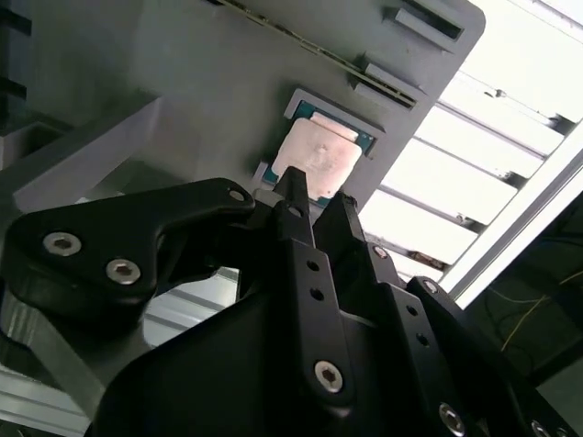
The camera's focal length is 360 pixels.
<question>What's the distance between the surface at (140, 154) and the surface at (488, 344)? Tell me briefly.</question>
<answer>They're about 214 millimetres apart.</answer>
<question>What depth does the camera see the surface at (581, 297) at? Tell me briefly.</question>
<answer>The depth is 1279 millimetres.</answer>
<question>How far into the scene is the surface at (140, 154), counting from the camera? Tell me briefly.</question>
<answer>It's roughly 231 millimetres from the lens.</answer>
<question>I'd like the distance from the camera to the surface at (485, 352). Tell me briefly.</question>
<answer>It's roughly 95 millimetres from the lens.</answer>
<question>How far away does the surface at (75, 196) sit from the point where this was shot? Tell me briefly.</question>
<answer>It's about 149 millimetres away.</answer>
